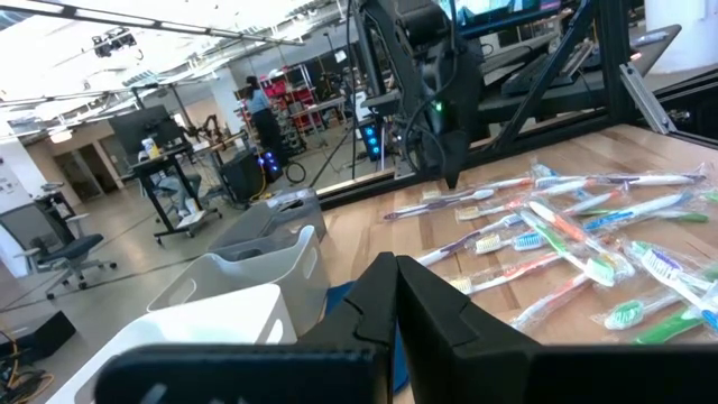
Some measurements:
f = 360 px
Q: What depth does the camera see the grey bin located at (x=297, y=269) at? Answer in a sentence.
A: It's roughly 41.2 cm from the lens.
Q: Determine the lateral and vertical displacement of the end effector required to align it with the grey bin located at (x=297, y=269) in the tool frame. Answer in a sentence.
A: It's 8.4 cm left and 15.4 cm down.
